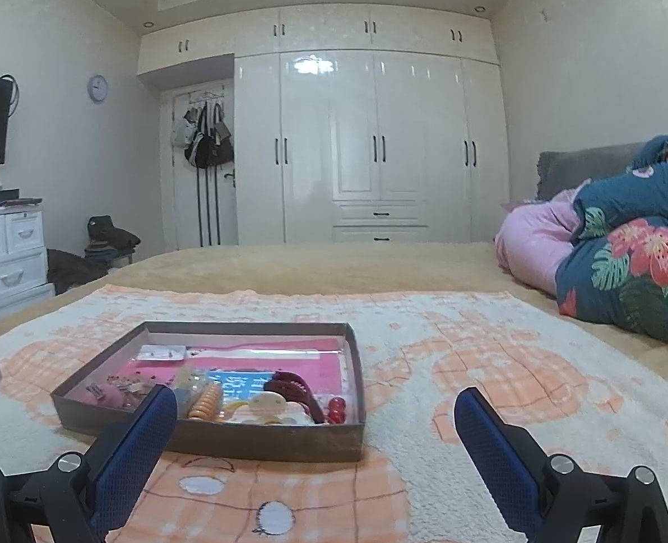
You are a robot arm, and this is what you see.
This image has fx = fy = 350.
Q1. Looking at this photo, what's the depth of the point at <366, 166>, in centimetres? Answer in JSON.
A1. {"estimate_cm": 272.8}

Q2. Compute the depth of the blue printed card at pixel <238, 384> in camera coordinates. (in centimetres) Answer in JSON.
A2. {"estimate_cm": 35.6}

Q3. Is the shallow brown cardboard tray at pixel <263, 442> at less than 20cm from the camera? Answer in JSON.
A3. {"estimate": false}

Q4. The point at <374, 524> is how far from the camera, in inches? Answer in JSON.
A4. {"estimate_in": 6.7}

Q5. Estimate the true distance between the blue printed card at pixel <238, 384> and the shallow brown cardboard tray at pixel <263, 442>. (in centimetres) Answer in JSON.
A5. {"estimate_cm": 13.0}

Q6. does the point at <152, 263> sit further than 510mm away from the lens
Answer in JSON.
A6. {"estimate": true}

